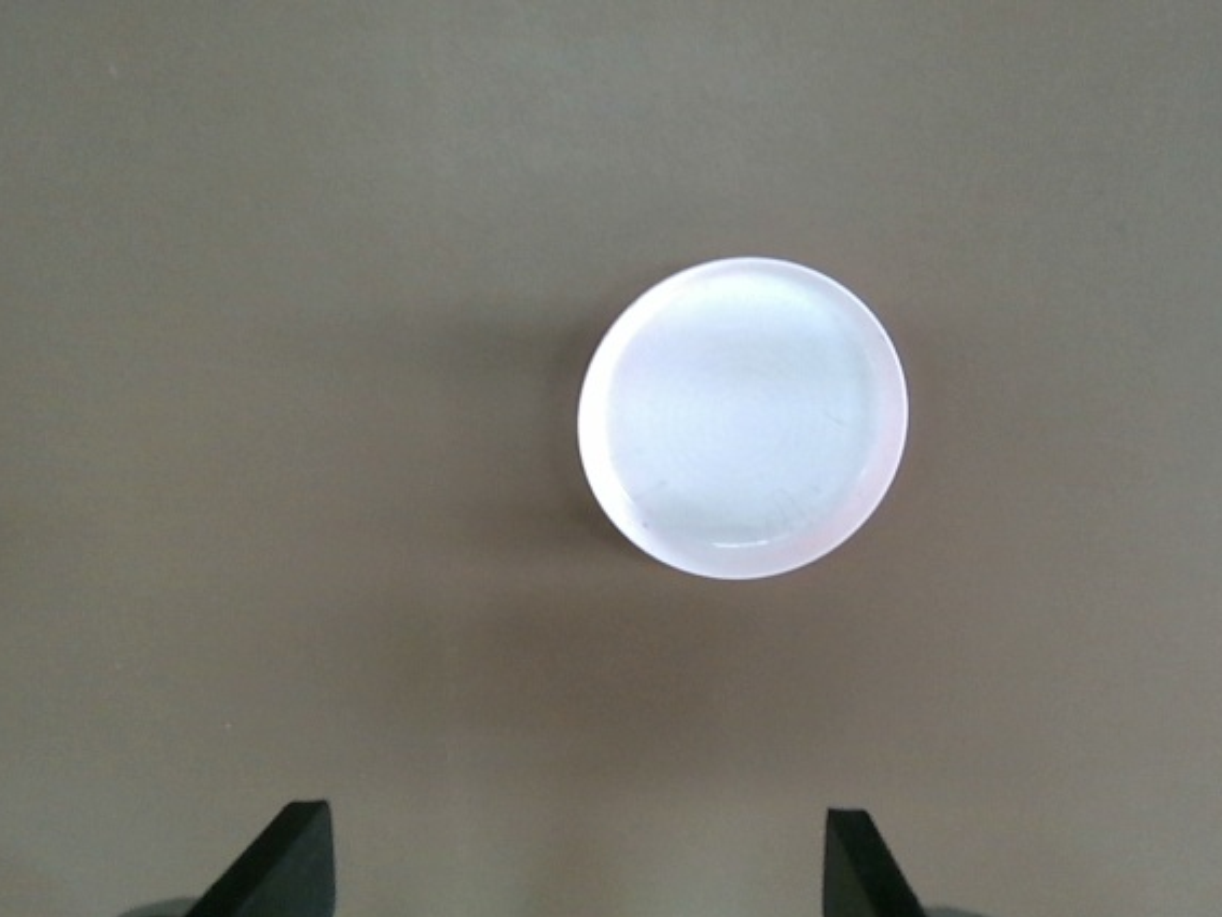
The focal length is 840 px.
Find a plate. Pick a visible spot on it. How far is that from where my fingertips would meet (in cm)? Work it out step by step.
Where the fingertips would meet: pixel (586, 827), depth ≈ 16.4 cm
Plate: pixel (745, 409), depth ≈ 48.3 cm
Forward = object depth - fingertip depth = 48.3 - 16.4 = 31.9 cm
Right of the fingertips ≈ 7.1 cm
Down from the fingertips ≈ -12.5 cm
Straight-line distance = √(forward² + right² + down²) = √(31.9² + 7.1² + (-12.5)²) = 35.0 cm
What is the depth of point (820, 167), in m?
0.44
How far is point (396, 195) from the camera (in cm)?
44.2
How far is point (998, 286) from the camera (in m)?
0.46
